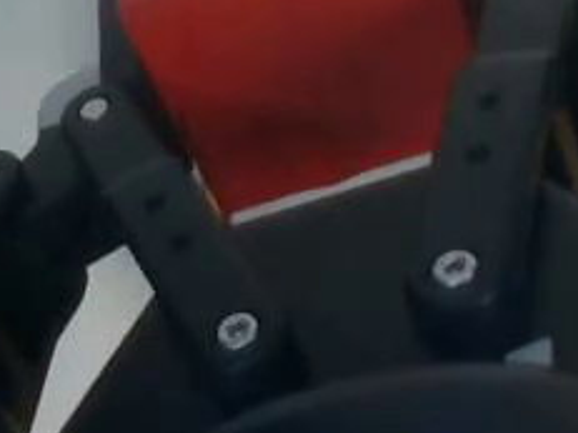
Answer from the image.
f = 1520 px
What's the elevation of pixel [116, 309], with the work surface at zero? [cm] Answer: 0.0
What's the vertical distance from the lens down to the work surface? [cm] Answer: 37.5
